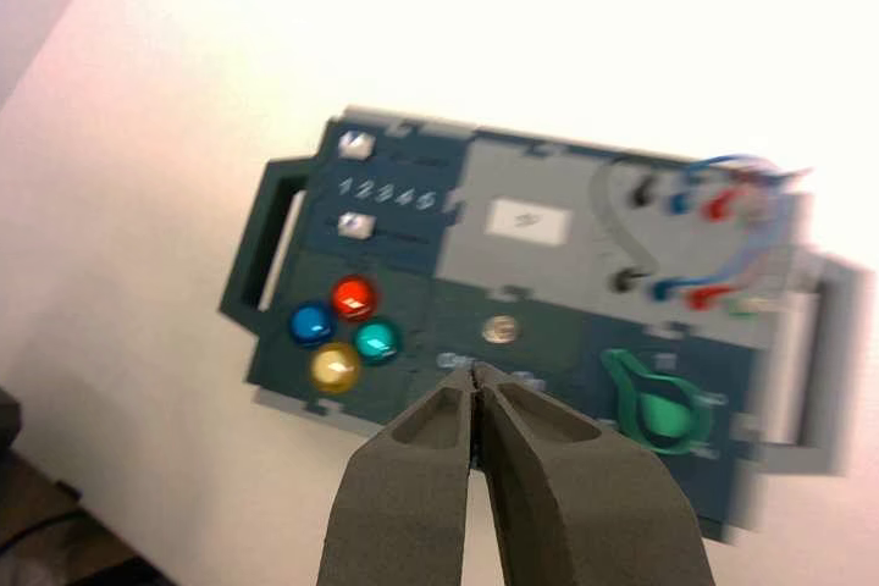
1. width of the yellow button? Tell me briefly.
The span of the yellow button from edge to edge is 1.2 inches.
